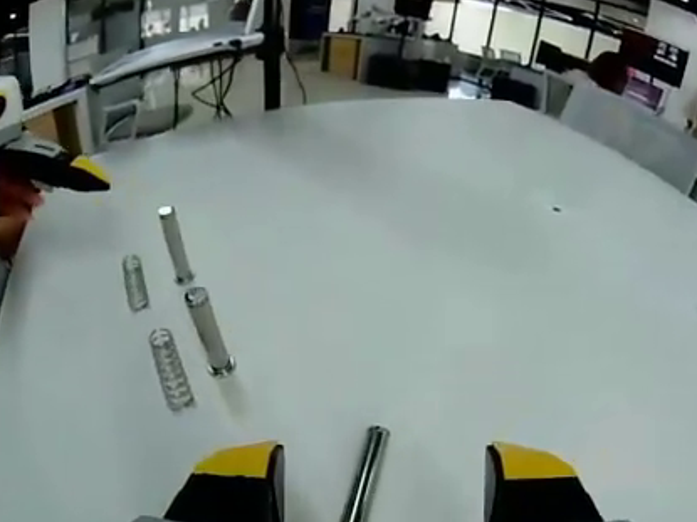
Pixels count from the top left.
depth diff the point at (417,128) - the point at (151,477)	0.45 m
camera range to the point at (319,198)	0.35 m
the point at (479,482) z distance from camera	0.14 m
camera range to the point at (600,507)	0.12 m
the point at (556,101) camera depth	1.80 m
